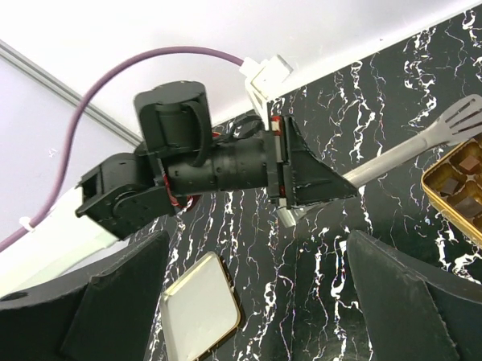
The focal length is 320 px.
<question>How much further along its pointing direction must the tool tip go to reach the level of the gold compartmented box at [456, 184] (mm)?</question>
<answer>About 212 millimetres.</answer>
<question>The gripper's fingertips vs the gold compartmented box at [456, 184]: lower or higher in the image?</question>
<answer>In the image, the gripper's fingertips appear lower than the gold compartmented box at [456, 184].</answer>
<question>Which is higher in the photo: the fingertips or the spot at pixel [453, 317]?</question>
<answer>In the photo, the fingertips appear higher than the spot at pixel [453, 317].</answer>
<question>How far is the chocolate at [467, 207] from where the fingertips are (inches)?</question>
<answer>Around 15.0 inches to the chocolate at [467, 207].</answer>
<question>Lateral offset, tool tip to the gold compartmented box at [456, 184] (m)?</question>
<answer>0.277 metres to the right, more or less.</answer>
